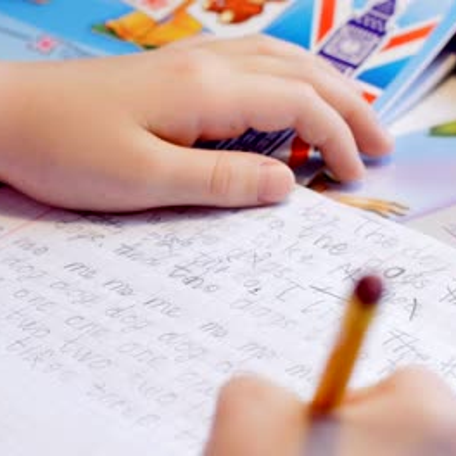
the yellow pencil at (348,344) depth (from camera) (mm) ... 490
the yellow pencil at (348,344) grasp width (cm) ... 0.8
